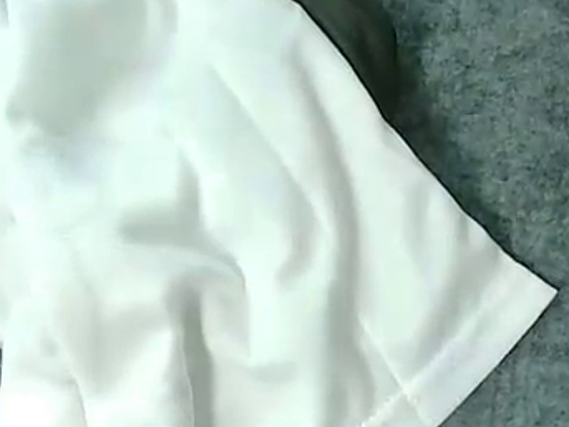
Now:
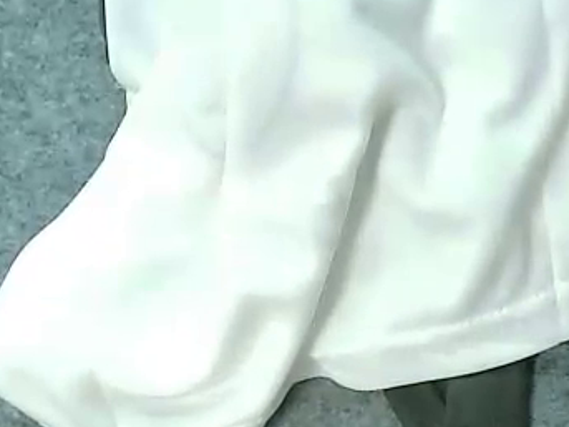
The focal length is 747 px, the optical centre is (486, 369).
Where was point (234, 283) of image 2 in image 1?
out of view
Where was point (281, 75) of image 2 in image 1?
[86, 306]
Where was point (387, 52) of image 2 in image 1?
[169, 255]
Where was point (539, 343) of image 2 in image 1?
out of view
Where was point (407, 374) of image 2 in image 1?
out of view
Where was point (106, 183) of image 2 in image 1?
out of view
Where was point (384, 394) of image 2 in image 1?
out of view
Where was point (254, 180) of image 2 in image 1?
[104, 393]
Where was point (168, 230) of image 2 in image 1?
out of view
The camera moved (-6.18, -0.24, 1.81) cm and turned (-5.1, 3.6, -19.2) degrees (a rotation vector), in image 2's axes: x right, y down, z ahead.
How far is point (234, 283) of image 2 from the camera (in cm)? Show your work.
In image 1: out of view, so can't triangulate
Depth ≈ 21.6 cm
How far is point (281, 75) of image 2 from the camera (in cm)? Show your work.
In image 1: (86, 306)
Lens distortion: small
Corrected for the turn = (86, 306) rotated by (5.1, -3.6, 19.2) degrees = (73, 92)
Disparity in x = 73 − 281 = -208 px
Pixels from centre = 73 − 486 = -413 px
Depth = (focal length × move right − pixels from centre × move ahead) ÷ disparity = (747 × (-6.18) − (-413) × 1.81) ÷ (-208) = (-4616.46 − (-747.53)) ÷ (-208) = -3868.93 ÷ (-208) = 18.6 cm
